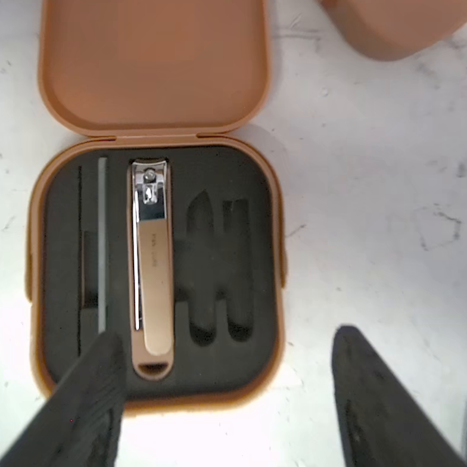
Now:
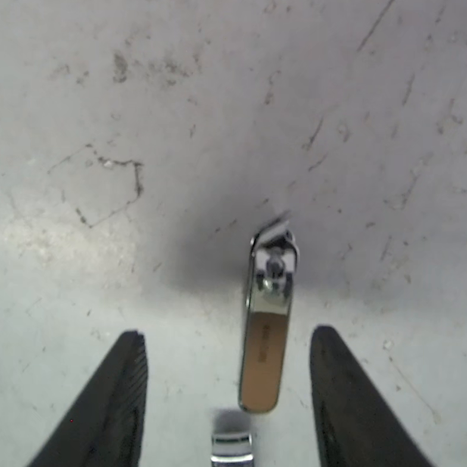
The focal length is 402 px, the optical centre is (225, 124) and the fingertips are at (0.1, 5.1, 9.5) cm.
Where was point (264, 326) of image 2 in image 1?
out of view
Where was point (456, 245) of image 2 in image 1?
out of view
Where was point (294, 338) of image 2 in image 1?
out of view
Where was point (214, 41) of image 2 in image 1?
out of view
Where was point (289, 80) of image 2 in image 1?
out of view
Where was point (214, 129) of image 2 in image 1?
out of view
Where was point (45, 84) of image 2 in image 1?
[423, 167]
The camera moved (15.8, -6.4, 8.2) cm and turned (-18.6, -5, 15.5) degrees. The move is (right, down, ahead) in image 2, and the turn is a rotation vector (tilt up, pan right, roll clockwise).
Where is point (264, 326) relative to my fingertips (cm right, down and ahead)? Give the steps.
Match in image 1: out of view, so can't triangulate
Depth ≈ 10.9 cm
Right of the camera ≈ 1.1 cm
Down from the camera ≈ 5.1 cm
Offset = (right, down, depth) − fingertips = (1.1, 5.1, 10.9) − (0.1, 5.1, 9.5) = (1.0, 0.0, 1.4) cm
Between the fingers? maybe
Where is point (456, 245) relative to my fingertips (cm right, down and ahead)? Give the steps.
Match in image 1: out of view, so can't triangulate
Depth ≈ 11.4 cm
Right of the camera ≈ 6.6 cm
Down from the camera ≈ 3.2 cm
Offset = (right, down, depth) − fingertips = (6.6, 3.2, 11.4) − (0.1, 5.1, 9.5) = (6.5, -1.9, 1.9) cm
Between the fingers? no
